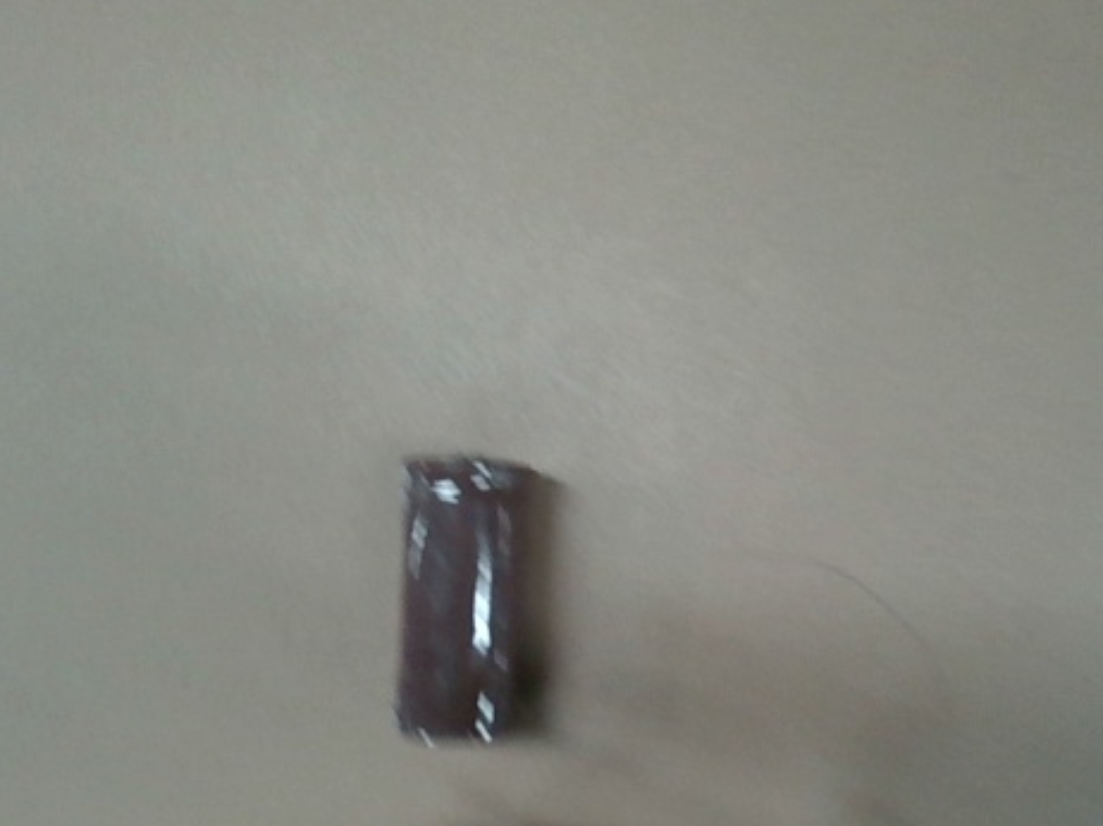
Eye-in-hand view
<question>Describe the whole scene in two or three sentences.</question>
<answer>A dark brown, shiny cylindrical part that looks like a capacitor is on a plain grey-beige surface. Bright reflections show along it, and a thin, curved hair-like strand is visible to its right. The rest of the surface is mostly empty, with some soft shadows near the bottom.</answer>
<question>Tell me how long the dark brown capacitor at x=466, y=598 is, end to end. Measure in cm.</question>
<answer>6.3 cm</answer>
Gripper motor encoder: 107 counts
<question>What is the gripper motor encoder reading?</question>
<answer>The gripper motor encoder reads 107 counts.</answer>
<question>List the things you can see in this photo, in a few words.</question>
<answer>Dark brown shiny cylinder, pale surface, thin hair-like strand</answer>
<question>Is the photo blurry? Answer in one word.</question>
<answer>Yes</answer>
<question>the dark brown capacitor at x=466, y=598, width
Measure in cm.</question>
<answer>2.7 cm</answer>
